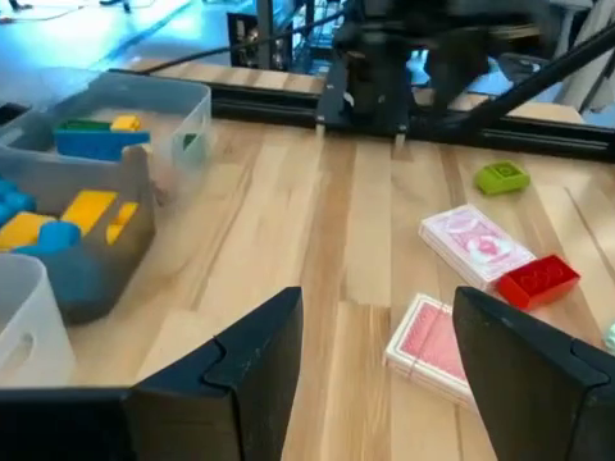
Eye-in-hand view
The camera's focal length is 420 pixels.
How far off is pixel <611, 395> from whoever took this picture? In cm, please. Approximately 5.2 cm.
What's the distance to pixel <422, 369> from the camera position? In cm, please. Approximately 27.9 cm.
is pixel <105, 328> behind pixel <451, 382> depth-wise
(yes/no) Yes.
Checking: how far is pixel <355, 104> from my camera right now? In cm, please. Approximately 54.4 cm.
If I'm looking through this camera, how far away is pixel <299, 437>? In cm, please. Approximately 26.2 cm.
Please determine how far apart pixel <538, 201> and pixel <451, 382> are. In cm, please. Approximately 28.6 cm.
